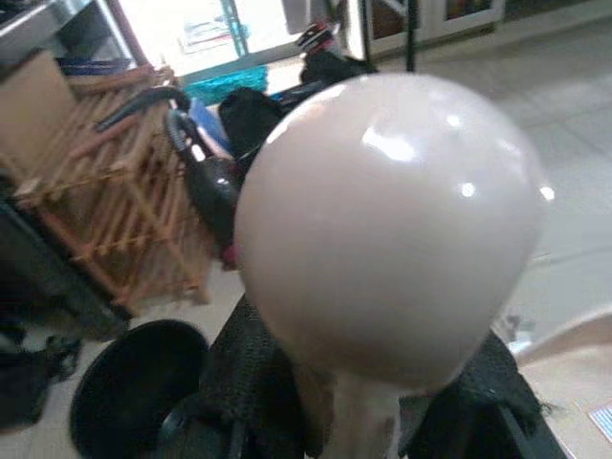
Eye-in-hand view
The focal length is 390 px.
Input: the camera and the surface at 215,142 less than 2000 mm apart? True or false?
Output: true
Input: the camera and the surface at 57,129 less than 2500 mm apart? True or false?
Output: true
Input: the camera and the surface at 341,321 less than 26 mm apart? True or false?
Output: false
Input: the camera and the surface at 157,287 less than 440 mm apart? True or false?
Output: false
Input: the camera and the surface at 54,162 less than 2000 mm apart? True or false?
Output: true
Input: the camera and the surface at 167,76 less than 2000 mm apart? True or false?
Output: true
